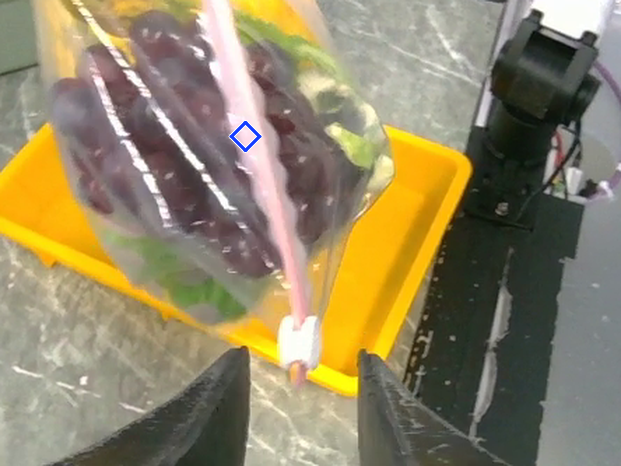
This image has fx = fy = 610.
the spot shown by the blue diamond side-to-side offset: 16 mm left.
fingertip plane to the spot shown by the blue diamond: 50 mm.
